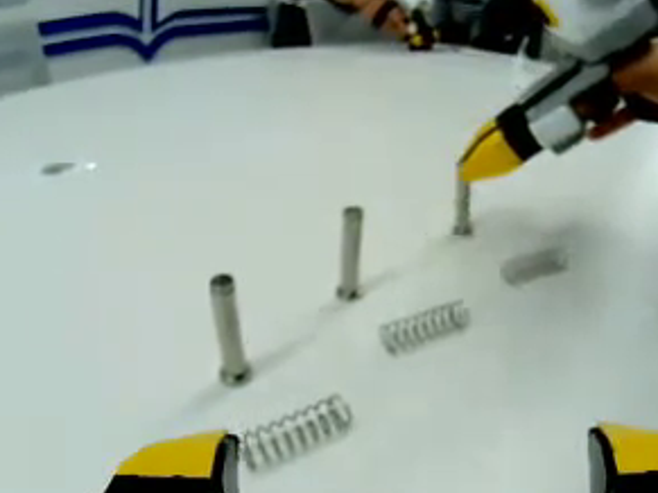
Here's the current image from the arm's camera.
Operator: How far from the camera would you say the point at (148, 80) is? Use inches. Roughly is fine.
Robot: 35 in
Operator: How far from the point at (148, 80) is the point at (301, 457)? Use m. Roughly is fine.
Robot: 0.88 m
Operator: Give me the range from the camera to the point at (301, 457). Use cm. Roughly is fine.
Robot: 20 cm
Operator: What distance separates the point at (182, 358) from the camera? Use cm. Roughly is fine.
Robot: 25 cm
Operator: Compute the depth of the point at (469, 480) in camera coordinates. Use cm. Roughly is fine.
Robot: 18 cm
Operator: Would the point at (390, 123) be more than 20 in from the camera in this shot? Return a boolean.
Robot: true
